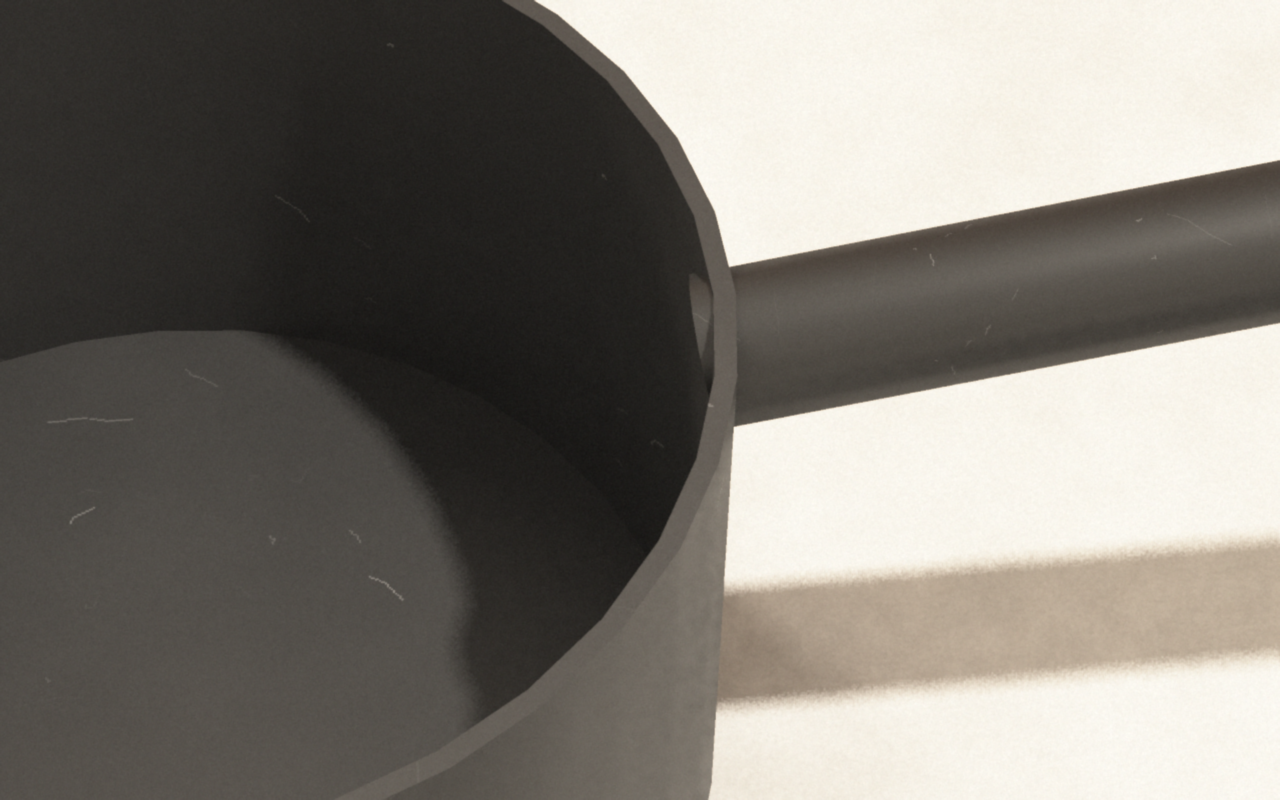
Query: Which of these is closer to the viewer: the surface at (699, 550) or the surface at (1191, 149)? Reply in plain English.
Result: The surface at (699, 550) sits closer.
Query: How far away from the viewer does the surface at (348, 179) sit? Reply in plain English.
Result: That's 62.6 centimetres.
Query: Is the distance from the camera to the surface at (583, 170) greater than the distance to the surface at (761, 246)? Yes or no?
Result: No.
